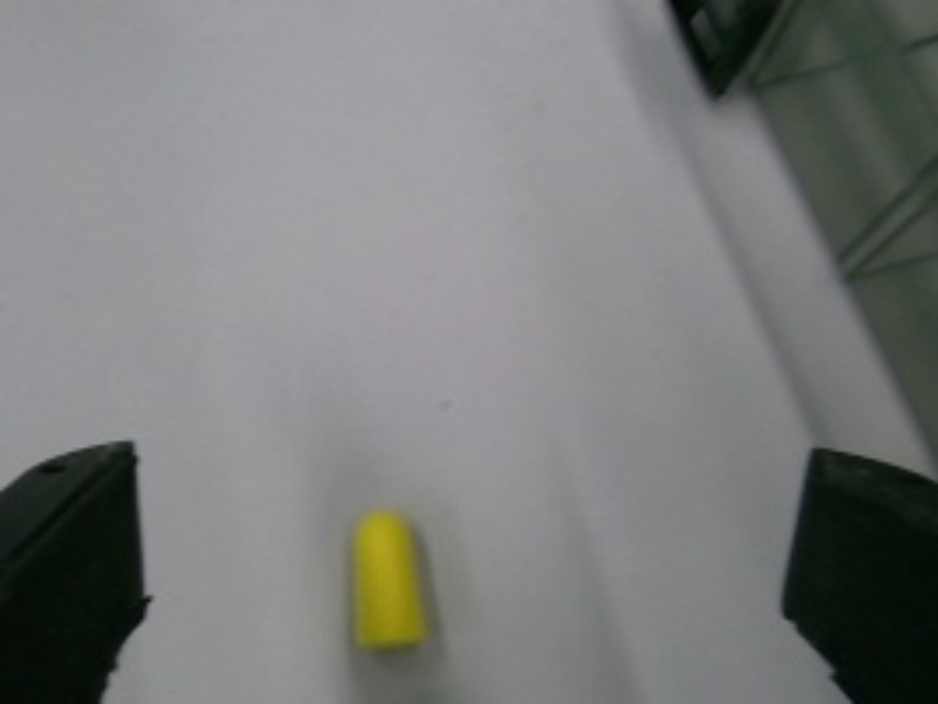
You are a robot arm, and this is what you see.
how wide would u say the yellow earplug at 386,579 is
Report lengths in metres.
0.011 m
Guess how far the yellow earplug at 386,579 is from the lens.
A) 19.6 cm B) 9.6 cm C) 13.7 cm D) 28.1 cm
C)
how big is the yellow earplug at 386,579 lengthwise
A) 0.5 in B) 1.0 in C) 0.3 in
B)
